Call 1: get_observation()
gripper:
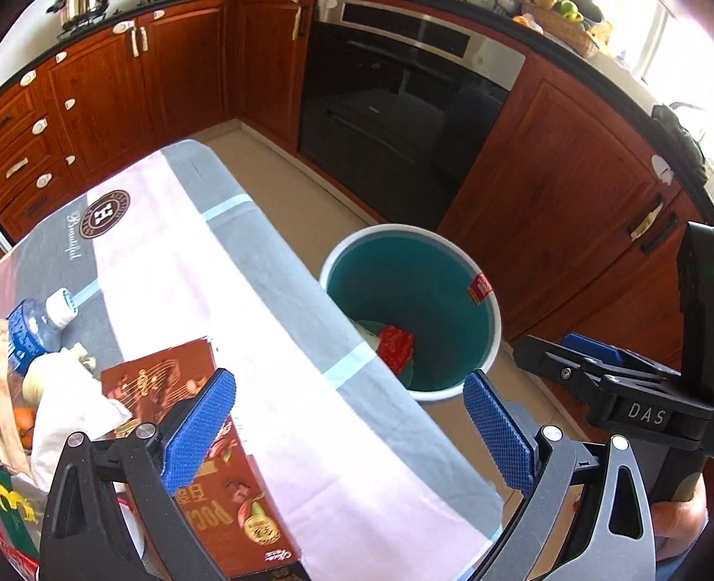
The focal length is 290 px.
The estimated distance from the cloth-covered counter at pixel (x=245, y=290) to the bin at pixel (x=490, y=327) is 28.8 centimetres.
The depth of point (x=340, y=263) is 35.1 centimetres.
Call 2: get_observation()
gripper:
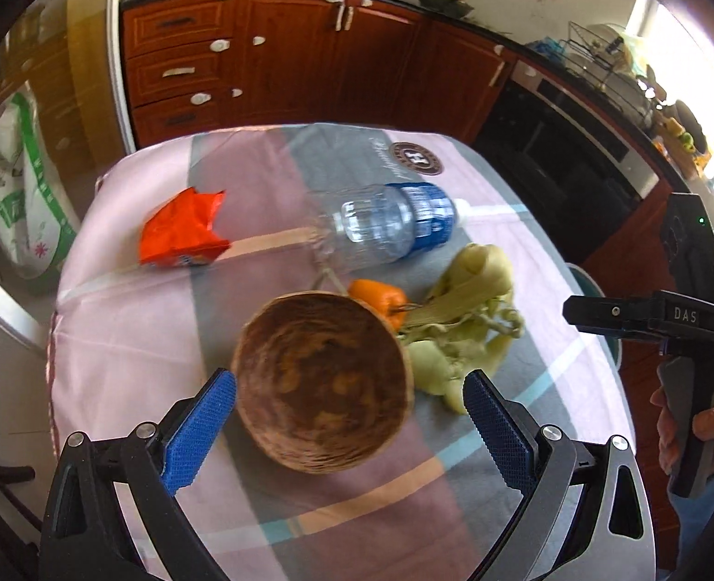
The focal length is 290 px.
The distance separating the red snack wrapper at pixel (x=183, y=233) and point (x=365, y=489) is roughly 21.0 centimetres.
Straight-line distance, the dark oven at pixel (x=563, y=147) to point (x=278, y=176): 83.9 centimetres.
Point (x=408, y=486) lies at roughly 15.2 centimetres from the camera.
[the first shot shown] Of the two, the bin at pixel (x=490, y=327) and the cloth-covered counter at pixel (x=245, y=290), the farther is the bin.
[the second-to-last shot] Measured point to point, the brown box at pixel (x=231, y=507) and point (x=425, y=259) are 37.3 centimetres apart.
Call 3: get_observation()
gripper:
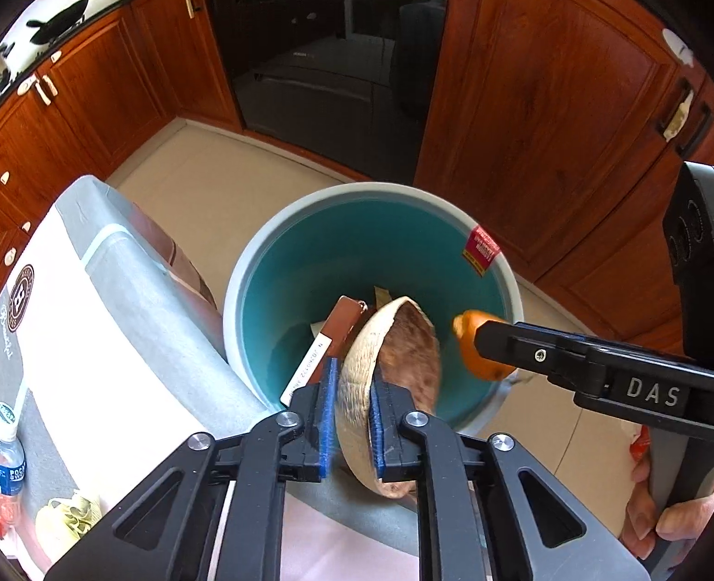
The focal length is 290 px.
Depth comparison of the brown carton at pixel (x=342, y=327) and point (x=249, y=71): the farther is point (x=249, y=71).
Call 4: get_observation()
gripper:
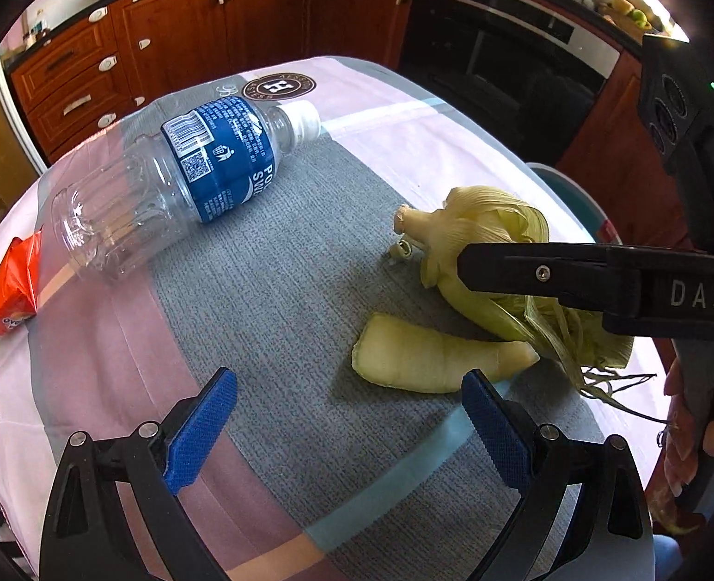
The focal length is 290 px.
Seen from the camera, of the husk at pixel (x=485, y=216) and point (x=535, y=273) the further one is the husk at pixel (x=485, y=216).
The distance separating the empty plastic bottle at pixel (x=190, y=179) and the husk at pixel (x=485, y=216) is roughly 13.0 centimetres.
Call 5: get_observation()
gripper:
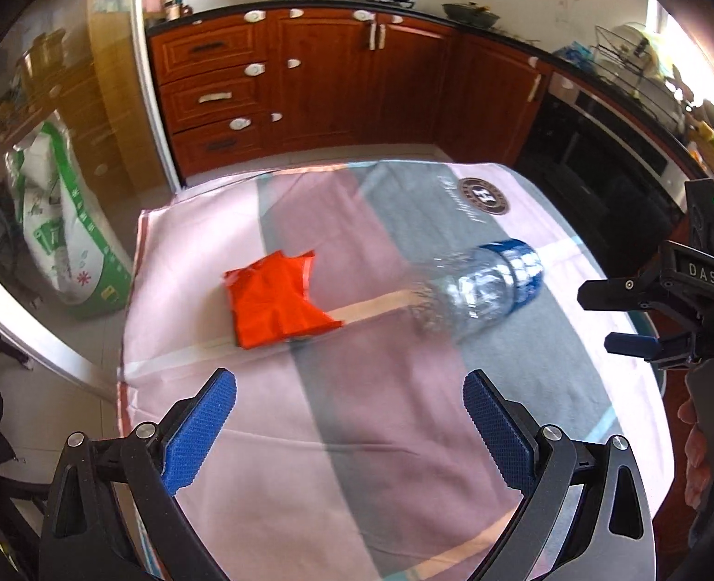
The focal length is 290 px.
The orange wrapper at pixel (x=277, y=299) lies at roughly 18.9 centimetres from the camera.
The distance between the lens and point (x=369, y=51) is 81.7 centimetres.
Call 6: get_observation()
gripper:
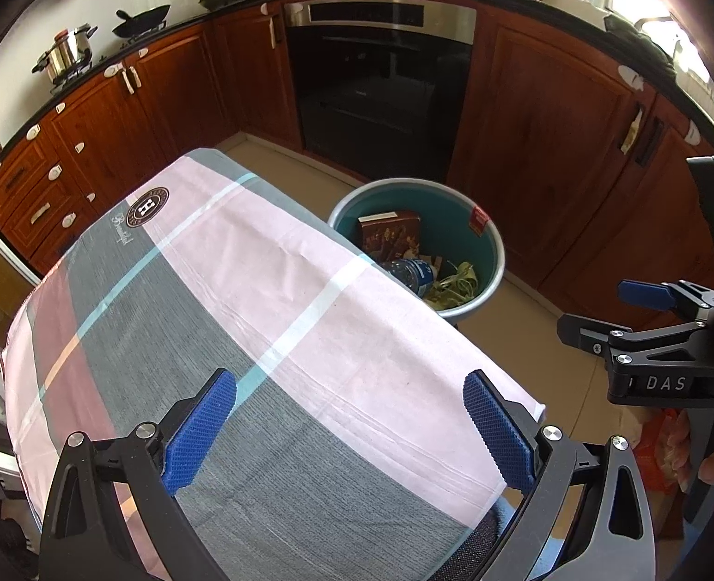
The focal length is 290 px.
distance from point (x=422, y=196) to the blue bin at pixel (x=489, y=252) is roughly 14.0 centimetres
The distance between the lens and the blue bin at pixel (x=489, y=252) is 38.9 centimetres.
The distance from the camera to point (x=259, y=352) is 21.6 centimetres.
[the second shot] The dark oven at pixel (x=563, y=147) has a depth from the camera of 60.4 centimetres.
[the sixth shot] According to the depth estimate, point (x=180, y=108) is 87.5 centimetres from the camera.
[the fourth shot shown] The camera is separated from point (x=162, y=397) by 10.2 centimetres.
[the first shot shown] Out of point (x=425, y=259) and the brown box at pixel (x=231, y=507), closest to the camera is the brown box at pixel (x=231, y=507).
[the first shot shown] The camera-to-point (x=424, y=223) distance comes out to 73.4 centimetres.
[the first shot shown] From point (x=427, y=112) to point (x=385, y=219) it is 37.4 centimetres.
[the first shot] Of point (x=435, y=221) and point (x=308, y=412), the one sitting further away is point (x=435, y=221).
